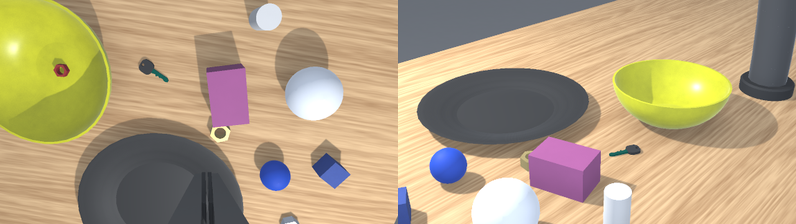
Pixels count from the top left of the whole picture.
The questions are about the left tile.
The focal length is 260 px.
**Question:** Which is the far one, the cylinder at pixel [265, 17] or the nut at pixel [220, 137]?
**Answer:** The nut.

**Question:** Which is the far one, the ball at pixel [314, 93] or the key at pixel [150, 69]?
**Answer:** The key.

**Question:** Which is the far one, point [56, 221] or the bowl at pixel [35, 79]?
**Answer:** Point [56, 221].

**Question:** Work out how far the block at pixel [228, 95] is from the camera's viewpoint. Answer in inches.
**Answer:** 13 inches.

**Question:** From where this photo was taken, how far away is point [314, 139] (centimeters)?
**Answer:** 38 centimeters.

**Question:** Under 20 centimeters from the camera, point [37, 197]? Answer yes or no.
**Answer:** No.

